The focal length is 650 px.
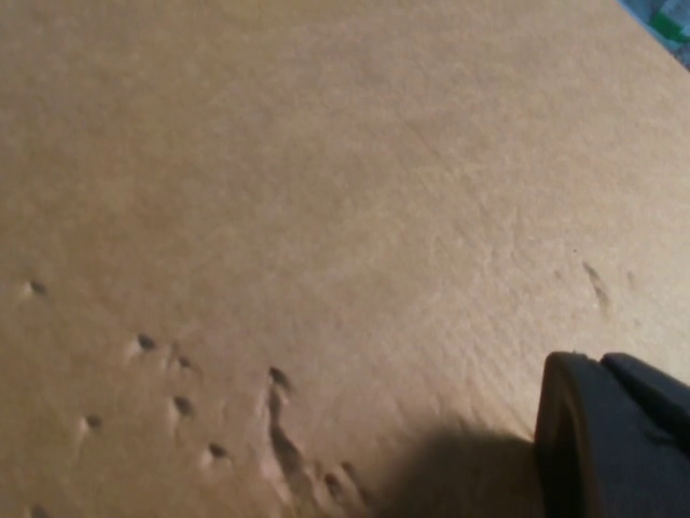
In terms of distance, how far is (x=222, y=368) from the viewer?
0.110 metres

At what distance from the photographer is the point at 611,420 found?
0.092 meters

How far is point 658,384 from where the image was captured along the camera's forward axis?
0.103 metres

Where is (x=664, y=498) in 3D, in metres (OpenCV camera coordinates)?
(0.035, 0.026, 0.074)

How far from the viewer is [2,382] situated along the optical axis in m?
0.099

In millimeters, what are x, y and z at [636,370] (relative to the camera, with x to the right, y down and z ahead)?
(46, 17, 105)

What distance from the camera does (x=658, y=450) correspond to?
0.085 metres

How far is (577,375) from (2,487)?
87 millimetres

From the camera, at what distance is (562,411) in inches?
4.05

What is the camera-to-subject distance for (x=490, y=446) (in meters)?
0.117

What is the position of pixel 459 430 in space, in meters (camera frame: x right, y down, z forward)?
(0.020, 0.029, 0.117)

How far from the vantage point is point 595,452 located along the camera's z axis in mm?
83

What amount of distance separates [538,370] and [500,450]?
2.0 cm

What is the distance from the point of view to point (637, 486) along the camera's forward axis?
0.077 m
